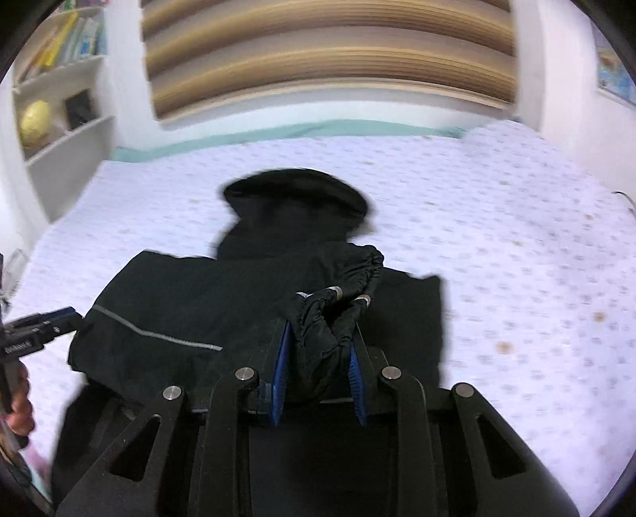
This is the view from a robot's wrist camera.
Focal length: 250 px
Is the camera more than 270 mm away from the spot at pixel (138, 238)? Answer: yep
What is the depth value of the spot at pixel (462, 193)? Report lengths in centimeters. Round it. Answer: 49 cm
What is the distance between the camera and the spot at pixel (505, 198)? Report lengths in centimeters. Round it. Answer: 46 cm
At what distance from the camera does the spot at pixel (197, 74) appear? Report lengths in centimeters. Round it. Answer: 61 cm
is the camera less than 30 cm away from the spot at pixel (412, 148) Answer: nope
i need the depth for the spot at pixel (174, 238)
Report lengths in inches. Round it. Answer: 19 in
